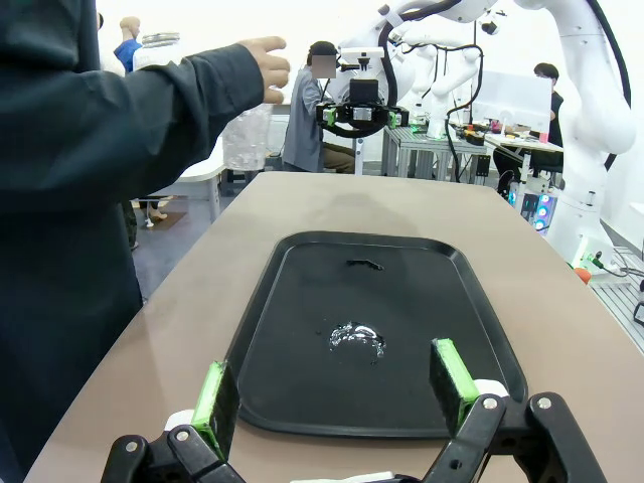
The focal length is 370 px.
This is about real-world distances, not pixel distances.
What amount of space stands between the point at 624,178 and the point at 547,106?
5.270 ft

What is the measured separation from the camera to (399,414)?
26.7 cm

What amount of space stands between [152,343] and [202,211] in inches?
115.12

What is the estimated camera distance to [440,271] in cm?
47.1

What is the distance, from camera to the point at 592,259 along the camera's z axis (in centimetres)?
67.2

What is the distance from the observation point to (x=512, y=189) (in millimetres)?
2465

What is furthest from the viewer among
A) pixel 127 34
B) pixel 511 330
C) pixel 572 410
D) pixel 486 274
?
pixel 127 34

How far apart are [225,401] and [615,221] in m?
3.929

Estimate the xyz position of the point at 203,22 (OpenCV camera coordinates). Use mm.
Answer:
(-1211, -2284, 3081)

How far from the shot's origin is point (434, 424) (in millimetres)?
257

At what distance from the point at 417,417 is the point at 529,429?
0.200 m

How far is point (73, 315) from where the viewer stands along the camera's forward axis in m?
0.316

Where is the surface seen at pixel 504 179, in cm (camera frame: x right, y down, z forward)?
(144.4, -54.0, 262.5)

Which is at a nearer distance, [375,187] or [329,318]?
[329,318]

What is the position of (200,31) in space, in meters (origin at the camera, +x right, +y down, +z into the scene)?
(-1.248, -2.203, 3.130)

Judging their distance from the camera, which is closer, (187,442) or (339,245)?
(187,442)

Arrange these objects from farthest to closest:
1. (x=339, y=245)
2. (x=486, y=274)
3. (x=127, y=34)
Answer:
1. (x=127, y=34)
2. (x=339, y=245)
3. (x=486, y=274)

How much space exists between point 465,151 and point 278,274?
2.088 meters

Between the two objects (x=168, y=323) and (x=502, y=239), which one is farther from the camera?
(x=502, y=239)

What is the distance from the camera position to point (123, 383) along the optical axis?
0.279 metres

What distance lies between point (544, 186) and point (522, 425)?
2920 mm

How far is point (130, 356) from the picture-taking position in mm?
311

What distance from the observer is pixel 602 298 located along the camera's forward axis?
0.610m
